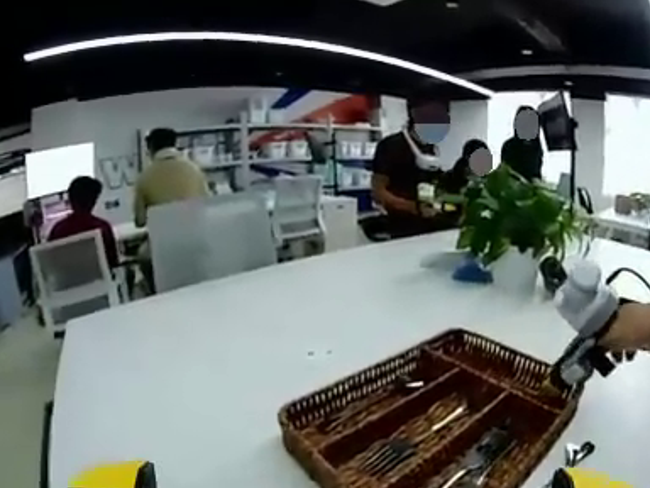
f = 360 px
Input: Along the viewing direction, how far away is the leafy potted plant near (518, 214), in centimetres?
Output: 75.8 centimetres
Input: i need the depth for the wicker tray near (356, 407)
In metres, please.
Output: 0.447 metres
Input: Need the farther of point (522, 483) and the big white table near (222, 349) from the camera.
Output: The big white table near (222, 349)
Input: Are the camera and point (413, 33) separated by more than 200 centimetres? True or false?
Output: True
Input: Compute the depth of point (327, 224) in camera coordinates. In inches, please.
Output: 121.7 inches
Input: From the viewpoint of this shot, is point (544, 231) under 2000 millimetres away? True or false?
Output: True
